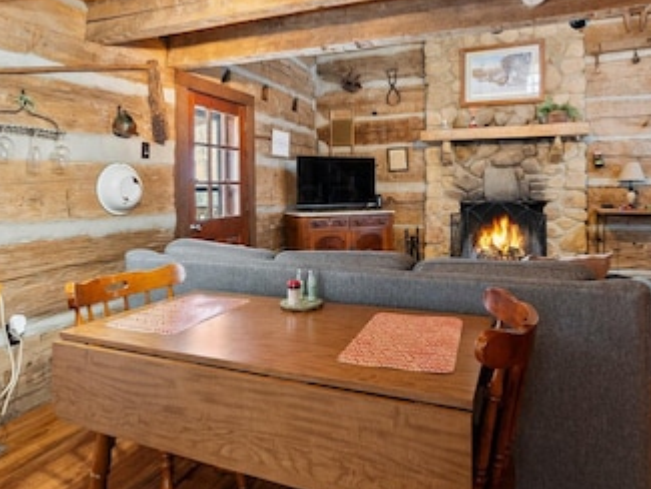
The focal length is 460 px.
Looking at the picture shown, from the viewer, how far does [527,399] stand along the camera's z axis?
1612mm

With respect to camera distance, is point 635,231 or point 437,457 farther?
point 635,231

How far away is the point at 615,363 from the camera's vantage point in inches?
58.2

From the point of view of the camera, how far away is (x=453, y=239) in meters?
5.11

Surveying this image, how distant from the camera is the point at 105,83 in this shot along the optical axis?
2928 millimetres

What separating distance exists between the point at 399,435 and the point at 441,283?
75cm

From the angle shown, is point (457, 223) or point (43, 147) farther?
point (457, 223)

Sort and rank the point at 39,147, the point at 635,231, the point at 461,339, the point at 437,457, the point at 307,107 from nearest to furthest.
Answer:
the point at 437,457
the point at 461,339
the point at 39,147
the point at 635,231
the point at 307,107

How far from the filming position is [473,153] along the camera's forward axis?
16.2ft

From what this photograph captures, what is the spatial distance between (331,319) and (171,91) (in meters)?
2.51

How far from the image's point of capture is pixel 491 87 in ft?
15.7

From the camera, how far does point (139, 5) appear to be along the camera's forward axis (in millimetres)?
2672

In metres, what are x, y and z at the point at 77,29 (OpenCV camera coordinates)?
(-1.52, -1.35, 2.78)

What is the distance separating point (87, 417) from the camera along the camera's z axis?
4.92ft

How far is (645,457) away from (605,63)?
4.25 m

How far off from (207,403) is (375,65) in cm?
484

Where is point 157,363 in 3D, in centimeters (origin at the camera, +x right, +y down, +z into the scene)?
(-47, 33, 137)

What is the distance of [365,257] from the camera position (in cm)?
205

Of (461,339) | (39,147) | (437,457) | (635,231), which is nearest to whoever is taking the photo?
(437,457)

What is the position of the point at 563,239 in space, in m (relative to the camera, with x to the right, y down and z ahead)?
(2.50, -0.08, 4.68)

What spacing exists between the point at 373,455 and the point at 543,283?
0.85 m

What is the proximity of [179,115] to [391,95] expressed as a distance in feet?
9.10
